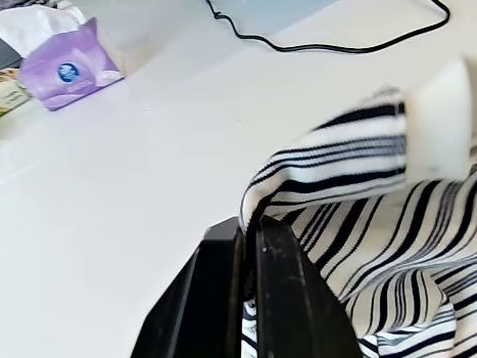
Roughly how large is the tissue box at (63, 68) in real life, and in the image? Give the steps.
Real size ≈ 10.9 cm
Opposite edges: (25, 87), (103, 49)
Size in pixels = √((103 - 25)² + (87 - 49)²) = 87 px
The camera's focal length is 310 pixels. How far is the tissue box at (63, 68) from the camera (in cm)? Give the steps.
Distance from the camera = focal length · real size / size in pixels = 310 · 10.9 / 87 = 38.8 cm
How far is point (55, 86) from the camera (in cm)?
40.5
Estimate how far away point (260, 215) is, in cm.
8.1
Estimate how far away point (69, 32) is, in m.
0.39
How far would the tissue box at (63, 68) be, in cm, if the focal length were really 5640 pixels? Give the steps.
Distance from the camera = focal length · real size / size in pixels = 5640 · 10.9 / 87 = 706.6 cm
